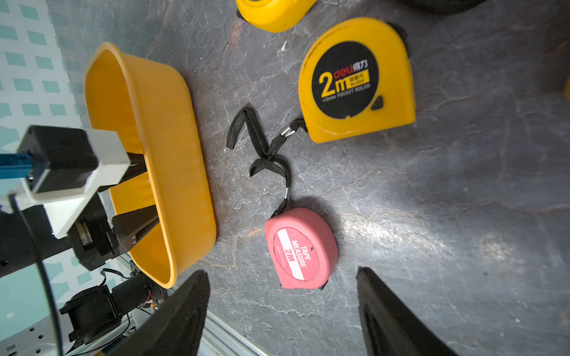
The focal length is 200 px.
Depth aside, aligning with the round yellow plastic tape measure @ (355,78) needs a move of 1.5 inches to the right and 3.2 inches up.
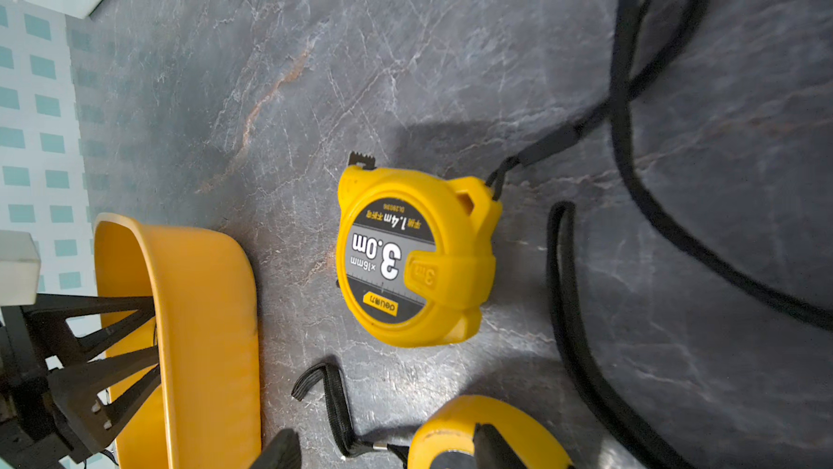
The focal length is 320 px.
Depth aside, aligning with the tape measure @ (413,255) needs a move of 0.3 inches to the right and 1.9 inches up.
